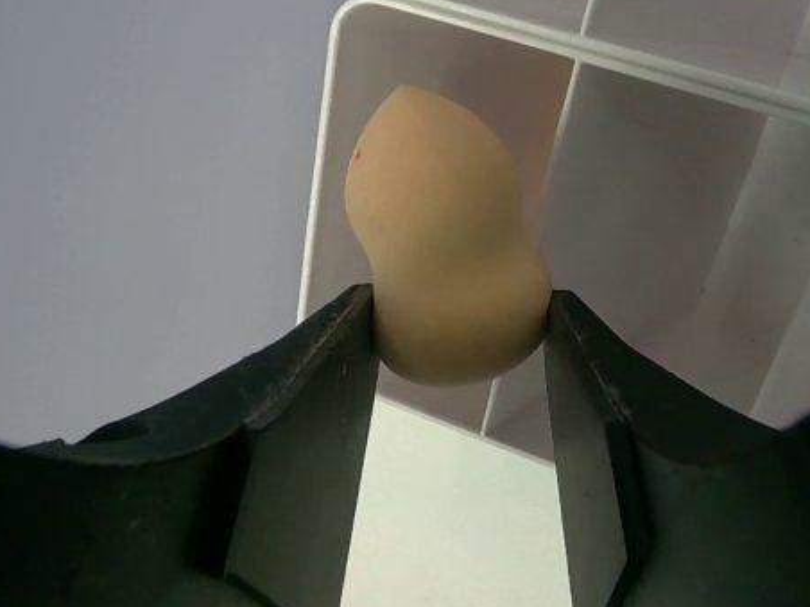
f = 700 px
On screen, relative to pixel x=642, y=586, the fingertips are higher.
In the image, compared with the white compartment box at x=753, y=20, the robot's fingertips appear lower.
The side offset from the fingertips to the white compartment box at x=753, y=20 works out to 0.072m to the right.
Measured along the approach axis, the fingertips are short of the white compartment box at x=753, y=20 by 0.072m.
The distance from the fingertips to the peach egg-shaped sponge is 0.016m.
